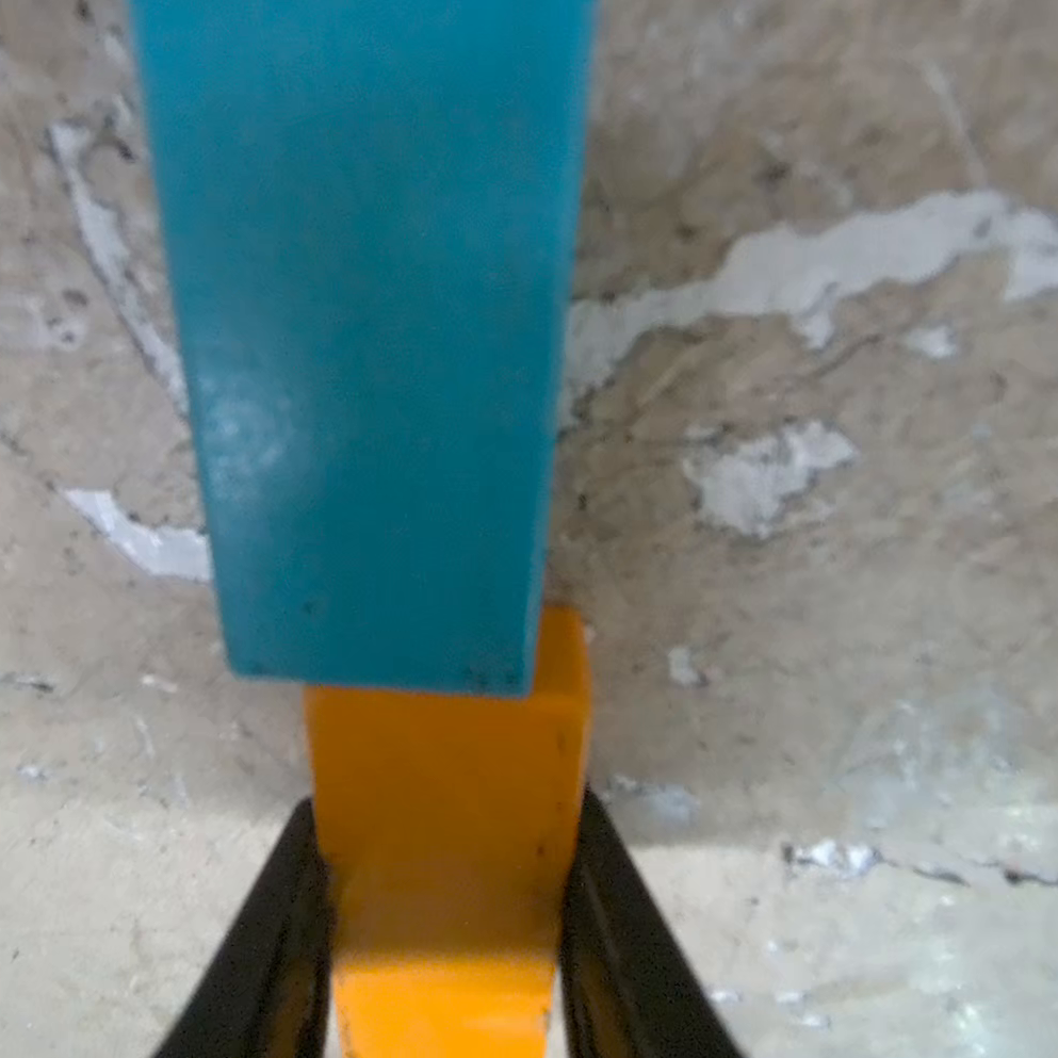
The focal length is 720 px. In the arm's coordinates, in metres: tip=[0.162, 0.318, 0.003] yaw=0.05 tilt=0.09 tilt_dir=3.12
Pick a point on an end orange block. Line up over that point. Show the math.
End orange block: at (446, 748)
Spot straight below the gripper: (443, 832)
Offset right in the image: about 0.000 m
Offset up in the image: about 0.028 m
Image right, in the arm's axes = (cos(yaw), sin(yaw)) = (cos(0.05), sin(0.05)) = (0.999, 0.050)
Image up, in the arm's axes = (-sin(yaw), cos(yaw)) = (-0.050, 0.999)
Move = offset right * image right + offset up * image up = 0.000 * (0.999, 0.050) + 0.028 * (-0.050, 0.999) = (-0.001, 0.028) m
New position = tip + move = (0.162, 0.318) + (-0.001, 0.028) = (0.161, 0.346) m
Distance to move = sqrt((-0.001)^2 + 0.028^2) = 0.028 m
Lined up already (within 0.02 m)? 0.028 >= 0.02, so no
